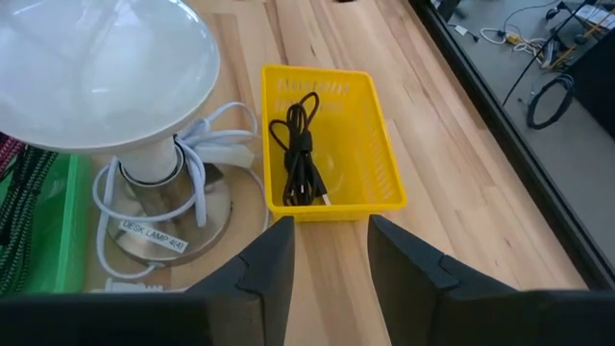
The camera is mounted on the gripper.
If you had to point to where the white desk lamp at pixel 110,61 is, would you point left or right of centre?
[a] right
[b] left

b

Dragging the white desk lamp at pixel 110,61 to the right in the image: toward the centre or away from the centre?
[a] away from the centre
[b] toward the centre

b

